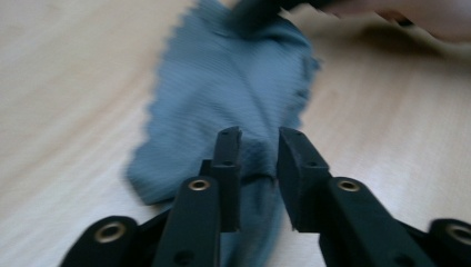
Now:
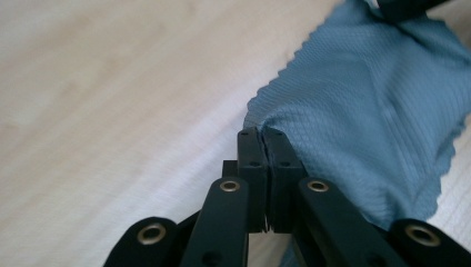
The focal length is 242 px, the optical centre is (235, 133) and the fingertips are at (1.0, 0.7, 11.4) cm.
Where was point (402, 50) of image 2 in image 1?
[260, 47]
